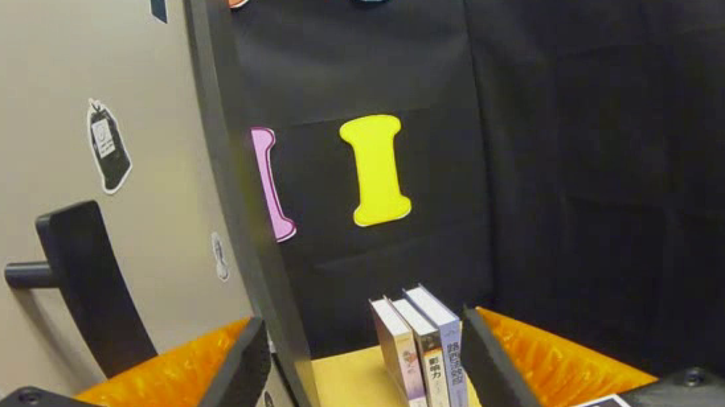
Q: Is the gap between the camera and pixel [400, 175] smaller than 0.7 m?
A: No
Q: How far away does pixel [666, 315] sit from the point where this was shot (m)? Tell me briefly.
A: I'd say 0.542 m.
Q: From the camera's point of view, which is nearer: pixel [566, 223] or pixel [529, 395]? Tell me briefly.
A: The closer one is pixel [529, 395].
Q: I'd like to know which is nearer the camera: pixel [570, 188] or pixel [393, 20]. Tell me briefly.
A: Pixel [570, 188] is in front.
Q: Distance between pixel [529, 395] and pixel [570, 188] please
Measure in m. Tell me briefly.
A: The distance is about 0.733 m.
Q: What's the range from the camera to pixel [293, 87] (m)? Tell me briefly.
A: Around 0.807 m.
Q: Measure pixel [400, 175] to pixel [393, 20], straight line. Measure in m. Tell me briefly.
A: Roughly 0.396 m in a straight line.
Q: distance from pixel [293, 87] to pixel [666, 315] (m)? Tell me briefly.
A: approx 0.847 m
